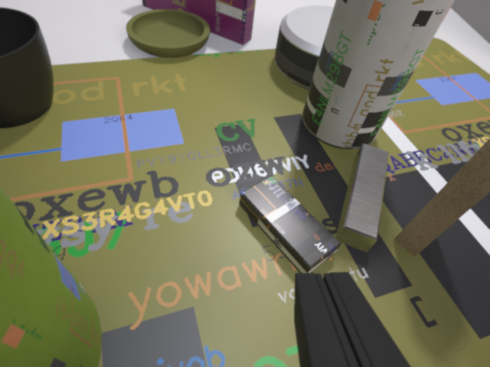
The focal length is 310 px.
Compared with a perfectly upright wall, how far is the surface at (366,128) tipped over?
approximately 0 deg

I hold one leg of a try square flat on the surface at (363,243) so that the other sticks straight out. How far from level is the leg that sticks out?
approximately 0 deg

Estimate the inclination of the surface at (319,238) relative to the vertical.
approximately 90 deg

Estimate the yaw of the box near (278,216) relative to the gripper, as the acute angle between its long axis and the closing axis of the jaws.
approximately 53 deg

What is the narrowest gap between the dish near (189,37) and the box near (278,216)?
approximately 14.3cm

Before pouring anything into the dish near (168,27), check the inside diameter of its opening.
approximately 6.0cm

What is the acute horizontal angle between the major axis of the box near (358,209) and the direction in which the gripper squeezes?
approximately 67 deg

